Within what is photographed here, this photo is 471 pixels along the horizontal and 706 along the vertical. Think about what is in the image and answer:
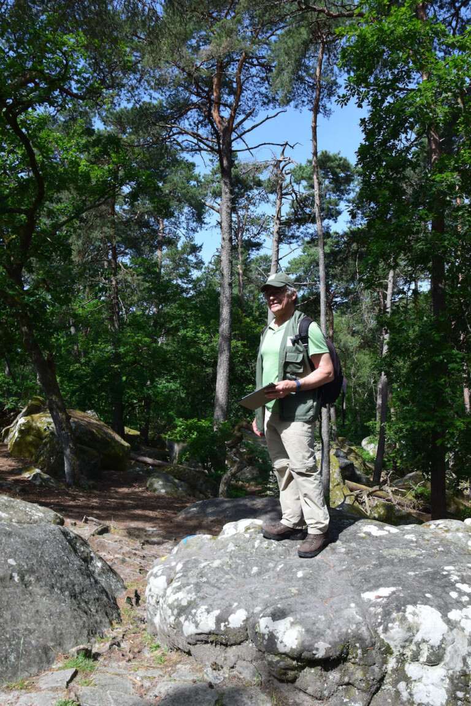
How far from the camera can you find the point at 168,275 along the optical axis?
29.2 metres

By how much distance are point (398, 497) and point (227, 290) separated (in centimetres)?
756

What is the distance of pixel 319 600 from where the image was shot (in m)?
2.98

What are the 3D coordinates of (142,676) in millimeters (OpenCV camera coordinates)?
(-543, 1889, 2912)

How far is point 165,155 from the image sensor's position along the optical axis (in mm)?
16469

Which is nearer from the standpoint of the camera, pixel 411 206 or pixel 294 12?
pixel 411 206

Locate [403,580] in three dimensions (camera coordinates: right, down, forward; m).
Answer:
(1.03, 1.39, 3.05)

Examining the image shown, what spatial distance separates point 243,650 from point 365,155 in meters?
10.5

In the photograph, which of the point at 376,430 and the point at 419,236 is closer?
the point at 419,236

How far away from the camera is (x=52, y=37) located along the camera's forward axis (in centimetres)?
810

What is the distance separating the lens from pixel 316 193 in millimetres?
15156

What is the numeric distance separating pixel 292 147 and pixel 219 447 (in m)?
10.3

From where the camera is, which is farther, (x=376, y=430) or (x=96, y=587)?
(x=376, y=430)

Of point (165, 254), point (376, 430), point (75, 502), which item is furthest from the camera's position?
point (165, 254)

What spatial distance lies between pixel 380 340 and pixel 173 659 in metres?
20.3

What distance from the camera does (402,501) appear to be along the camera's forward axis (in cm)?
1370

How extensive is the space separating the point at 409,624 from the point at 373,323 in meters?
18.6

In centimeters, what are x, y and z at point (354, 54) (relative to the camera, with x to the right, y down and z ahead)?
(248, -624, 1044)

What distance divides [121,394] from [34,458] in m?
4.32

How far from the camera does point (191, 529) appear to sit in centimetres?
774

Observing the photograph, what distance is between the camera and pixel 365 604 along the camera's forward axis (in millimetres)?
2912

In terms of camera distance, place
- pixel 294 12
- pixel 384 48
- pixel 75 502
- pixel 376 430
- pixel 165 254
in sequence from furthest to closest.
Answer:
pixel 165 254
pixel 376 430
pixel 294 12
pixel 384 48
pixel 75 502

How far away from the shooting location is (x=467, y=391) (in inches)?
634
